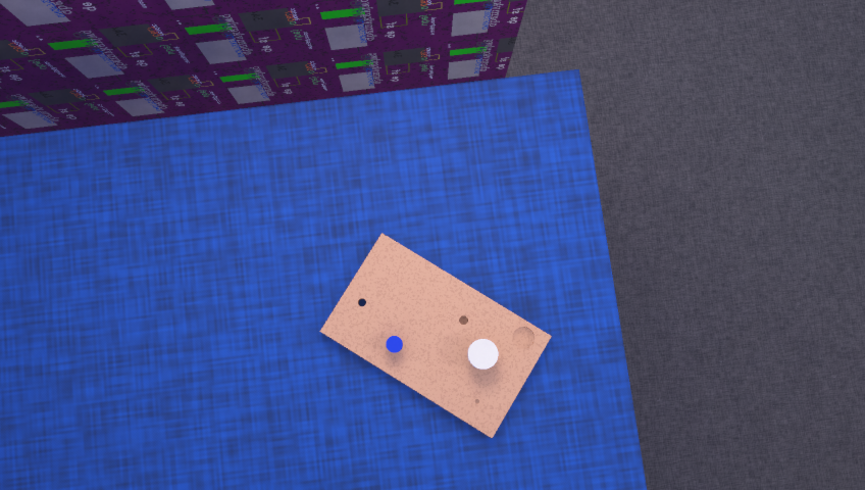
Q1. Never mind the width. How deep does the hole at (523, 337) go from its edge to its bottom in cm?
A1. Roughly 0.3 centimetres

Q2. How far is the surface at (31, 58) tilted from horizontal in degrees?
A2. Roughly 90 deg

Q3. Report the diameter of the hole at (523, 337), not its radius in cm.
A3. Roughly 2.4 centimetres

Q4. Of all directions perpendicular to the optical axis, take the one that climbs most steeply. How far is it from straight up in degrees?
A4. Roughly 81 deg

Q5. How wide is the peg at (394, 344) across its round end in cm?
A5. Roughly 1.8 centimetres

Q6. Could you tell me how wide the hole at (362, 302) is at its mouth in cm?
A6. Roughly 0.9 centimetres

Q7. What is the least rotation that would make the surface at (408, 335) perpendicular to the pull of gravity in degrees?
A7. Roughly 0 deg

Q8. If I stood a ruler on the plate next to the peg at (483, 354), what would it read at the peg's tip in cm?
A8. Roughly 1.8 centimetres

